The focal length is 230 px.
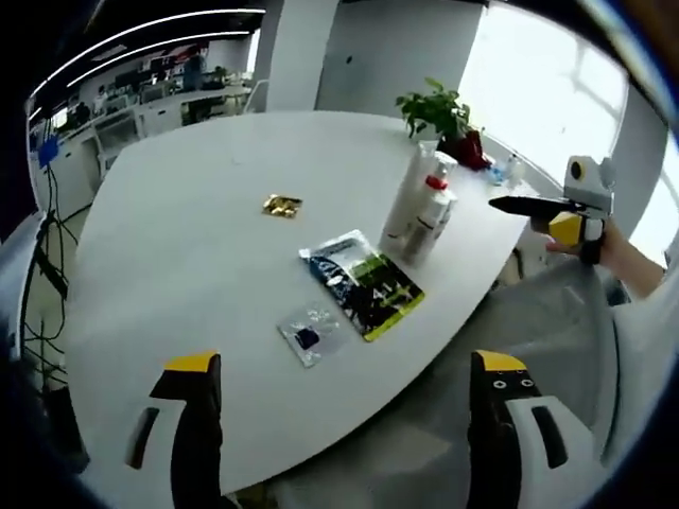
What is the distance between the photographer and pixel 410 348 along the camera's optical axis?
25.4cm

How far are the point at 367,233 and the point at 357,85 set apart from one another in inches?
128.06

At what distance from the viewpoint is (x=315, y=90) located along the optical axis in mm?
2439

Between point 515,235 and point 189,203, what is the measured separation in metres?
0.848

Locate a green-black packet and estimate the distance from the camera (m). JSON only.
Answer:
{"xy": [363, 284], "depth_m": 0.305}

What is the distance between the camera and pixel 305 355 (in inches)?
8.91

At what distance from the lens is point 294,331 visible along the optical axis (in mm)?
244

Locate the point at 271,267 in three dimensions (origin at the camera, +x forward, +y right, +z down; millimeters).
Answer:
(300, -101, 19)

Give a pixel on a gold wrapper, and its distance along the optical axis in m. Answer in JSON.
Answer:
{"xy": [283, 205], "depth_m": 0.402}

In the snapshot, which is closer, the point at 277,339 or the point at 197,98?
the point at 277,339

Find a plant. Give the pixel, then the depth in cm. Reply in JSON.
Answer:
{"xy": [440, 111], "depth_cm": 77.9}

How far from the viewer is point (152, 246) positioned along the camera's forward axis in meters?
0.272

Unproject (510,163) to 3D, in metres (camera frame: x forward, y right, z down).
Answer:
(1.095, 1.106, -0.599)

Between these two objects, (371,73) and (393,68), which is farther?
(371,73)

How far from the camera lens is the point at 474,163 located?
0.900 metres

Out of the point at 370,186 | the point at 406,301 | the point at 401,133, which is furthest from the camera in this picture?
the point at 401,133

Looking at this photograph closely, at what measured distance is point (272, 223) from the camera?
362 millimetres

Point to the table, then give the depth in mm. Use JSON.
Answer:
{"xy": [192, 234], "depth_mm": 309}

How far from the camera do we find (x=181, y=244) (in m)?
0.291

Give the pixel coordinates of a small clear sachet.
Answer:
(309,334)

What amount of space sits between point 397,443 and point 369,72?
3.485m

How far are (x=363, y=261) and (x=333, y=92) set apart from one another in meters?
3.649
